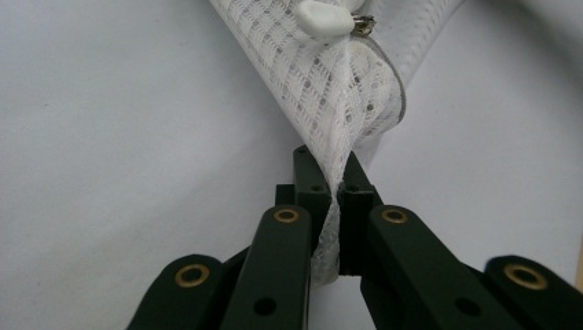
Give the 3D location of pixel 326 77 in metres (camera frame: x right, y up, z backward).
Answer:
(0.010, 0.026, -0.088)

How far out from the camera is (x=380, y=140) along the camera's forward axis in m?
0.133

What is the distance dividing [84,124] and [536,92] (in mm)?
243

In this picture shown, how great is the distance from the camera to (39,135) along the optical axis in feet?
0.292

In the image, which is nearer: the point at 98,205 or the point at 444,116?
the point at 98,205

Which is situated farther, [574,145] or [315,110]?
[574,145]

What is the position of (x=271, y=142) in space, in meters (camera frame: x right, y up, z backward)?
(-0.008, 0.009, -0.112)

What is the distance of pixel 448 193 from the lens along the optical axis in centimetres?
13.5

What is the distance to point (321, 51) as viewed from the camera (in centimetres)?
8.9

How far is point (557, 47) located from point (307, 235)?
26.9 centimetres

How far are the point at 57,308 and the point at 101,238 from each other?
0.019m

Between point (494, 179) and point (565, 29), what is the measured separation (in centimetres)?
18.6

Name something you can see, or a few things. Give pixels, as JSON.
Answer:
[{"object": "mesh", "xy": [337, 103]}]

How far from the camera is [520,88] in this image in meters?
0.184

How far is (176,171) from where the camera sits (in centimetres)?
9.7

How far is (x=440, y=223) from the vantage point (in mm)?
128

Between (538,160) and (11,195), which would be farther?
(538,160)

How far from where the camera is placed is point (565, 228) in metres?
0.152
